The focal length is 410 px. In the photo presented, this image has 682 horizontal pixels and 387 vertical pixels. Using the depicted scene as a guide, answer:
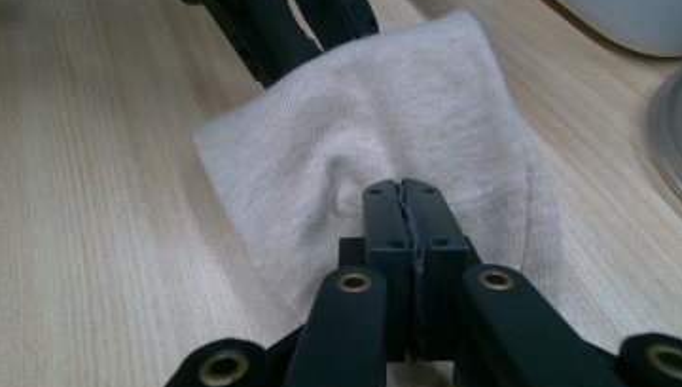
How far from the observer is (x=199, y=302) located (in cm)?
11.6

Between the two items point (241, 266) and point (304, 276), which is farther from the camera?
point (241, 266)

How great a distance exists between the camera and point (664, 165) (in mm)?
119

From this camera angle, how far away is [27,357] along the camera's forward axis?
0.374ft

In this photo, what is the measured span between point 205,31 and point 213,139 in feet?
0.301

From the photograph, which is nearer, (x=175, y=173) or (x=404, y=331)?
(x=404, y=331)

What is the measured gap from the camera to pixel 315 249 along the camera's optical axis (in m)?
0.092

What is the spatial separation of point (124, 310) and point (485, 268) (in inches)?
3.99

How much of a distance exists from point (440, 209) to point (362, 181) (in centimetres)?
2.5

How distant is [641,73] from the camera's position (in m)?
0.139

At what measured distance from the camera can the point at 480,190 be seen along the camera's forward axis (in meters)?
0.091

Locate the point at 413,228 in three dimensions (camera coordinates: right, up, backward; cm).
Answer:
(1.3, -0.6, -7.4)

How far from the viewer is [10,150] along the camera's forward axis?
15.0cm

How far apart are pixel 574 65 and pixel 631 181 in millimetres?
49

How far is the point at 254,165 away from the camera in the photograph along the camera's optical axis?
95 mm

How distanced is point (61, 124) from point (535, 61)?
0.174 metres

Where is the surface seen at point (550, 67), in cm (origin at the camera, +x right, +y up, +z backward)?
(7.6, 4.6, -14.4)

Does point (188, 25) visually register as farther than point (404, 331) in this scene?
Yes

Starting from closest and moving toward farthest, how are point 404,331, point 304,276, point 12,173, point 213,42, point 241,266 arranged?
point 404,331
point 304,276
point 241,266
point 12,173
point 213,42

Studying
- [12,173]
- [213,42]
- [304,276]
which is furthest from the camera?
[213,42]

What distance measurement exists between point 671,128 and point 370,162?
101 mm

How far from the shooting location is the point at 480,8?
162 millimetres

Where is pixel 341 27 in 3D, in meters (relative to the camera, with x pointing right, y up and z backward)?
(0.001, 0.051, -0.127)
